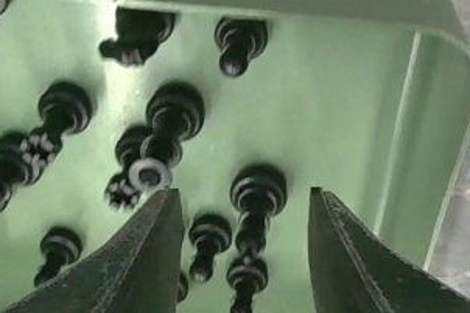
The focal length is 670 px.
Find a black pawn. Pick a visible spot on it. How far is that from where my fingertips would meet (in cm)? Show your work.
Where the fingertips would meet: at (243, 207), depth ~ 14.9 cm
Black pawn: at (212, 231), depth ~ 23.9 cm
Ahead = object depth - fingertip depth = 23.9 - 14.9 = 9.0 cm
Right of the fingertips ~ -1.2 cm
Down from the fingertips ~ 1.9 cm
Distance = sqrt(ahead**2 + right**2 + down**2) = sqrt(9.0**2 + (-1.2)**2 + 1.9**2) = 9.3 cm
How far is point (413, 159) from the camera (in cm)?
20.6
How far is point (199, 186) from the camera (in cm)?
23.4
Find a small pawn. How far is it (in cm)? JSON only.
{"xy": [248, 273], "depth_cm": 24.6}
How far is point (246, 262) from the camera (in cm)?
24.7
